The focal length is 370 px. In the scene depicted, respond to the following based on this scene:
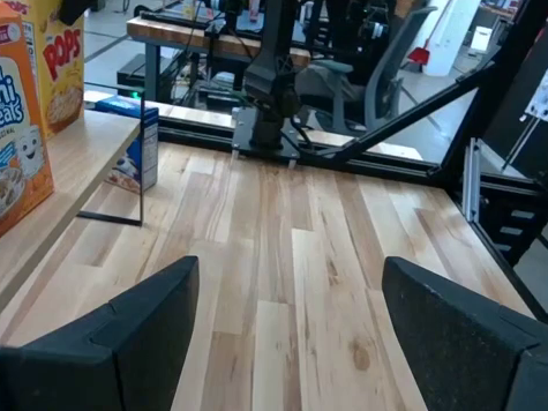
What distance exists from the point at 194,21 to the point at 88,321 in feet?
5.747

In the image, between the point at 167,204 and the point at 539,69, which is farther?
the point at 539,69

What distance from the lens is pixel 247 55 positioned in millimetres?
1579

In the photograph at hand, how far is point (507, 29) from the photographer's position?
59.1 centimetres

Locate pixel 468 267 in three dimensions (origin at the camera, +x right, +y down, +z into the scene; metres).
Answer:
(0.285, 0.090, 0.551)

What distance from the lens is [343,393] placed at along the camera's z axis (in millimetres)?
346

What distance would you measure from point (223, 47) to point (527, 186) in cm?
125.3

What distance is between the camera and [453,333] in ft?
0.246

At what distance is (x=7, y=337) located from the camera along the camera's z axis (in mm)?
323

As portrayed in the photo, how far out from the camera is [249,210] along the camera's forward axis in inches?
22.05

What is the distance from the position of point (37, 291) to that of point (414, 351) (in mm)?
395

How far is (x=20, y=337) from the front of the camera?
326 millimetres

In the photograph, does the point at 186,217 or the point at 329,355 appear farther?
the point at 186,217

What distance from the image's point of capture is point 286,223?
0.553m

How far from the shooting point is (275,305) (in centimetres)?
41.9

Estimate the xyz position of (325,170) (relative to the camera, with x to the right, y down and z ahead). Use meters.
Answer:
(0.099, -0.067, 0.719)

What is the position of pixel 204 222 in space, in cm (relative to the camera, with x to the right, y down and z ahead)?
(-9.6, 2.3, 51.6)

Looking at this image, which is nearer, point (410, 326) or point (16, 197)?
point (410, 326)

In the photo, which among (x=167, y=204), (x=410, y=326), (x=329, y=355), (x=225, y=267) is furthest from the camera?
(x=167, y=204)

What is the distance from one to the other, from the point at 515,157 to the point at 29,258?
3613 millimetres

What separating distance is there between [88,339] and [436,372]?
2.78 inches

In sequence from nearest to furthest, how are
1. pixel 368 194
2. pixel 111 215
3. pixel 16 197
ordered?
pixel 16 197, pixel 111 215, pixel 368 194

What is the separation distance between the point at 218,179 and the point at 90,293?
28.9 centimetres
